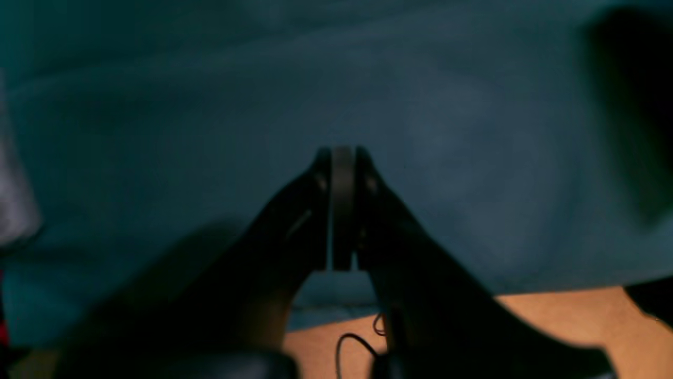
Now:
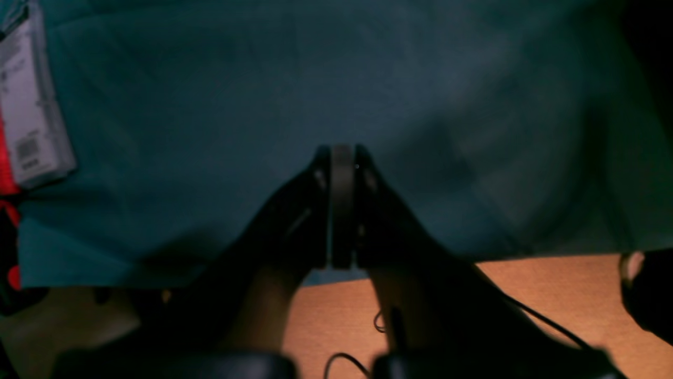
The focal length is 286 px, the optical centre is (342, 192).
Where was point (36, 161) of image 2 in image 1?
[7, 223]
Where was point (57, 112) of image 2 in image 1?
[20, 171]
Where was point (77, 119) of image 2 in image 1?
[43, 176]
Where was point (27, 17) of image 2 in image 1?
out of view
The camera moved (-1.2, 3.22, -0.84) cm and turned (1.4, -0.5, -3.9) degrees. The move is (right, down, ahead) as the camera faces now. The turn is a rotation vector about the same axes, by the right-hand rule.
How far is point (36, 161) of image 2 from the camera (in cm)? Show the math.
Match in image 1: (7, 223)
Lens distortion: too large to triangulate
Depth by eye ≈ 19.3 cm
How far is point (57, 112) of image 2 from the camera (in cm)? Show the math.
Match in image 1: (20, 171)
Lens distortion: too large to triangulate
Depth by eye ≈ 19.8 cm
